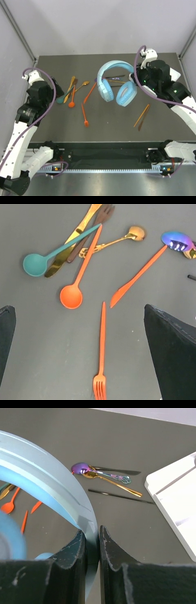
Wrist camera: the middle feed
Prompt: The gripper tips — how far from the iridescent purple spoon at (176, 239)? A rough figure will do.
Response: 41 cm

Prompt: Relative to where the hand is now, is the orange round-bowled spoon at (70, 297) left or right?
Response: Left

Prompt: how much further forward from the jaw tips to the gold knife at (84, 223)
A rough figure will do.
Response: 29 cm

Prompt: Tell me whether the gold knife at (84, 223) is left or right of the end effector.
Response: Right

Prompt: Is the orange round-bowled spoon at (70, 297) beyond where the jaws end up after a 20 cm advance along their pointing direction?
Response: No

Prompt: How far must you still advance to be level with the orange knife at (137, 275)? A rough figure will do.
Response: 22 cm

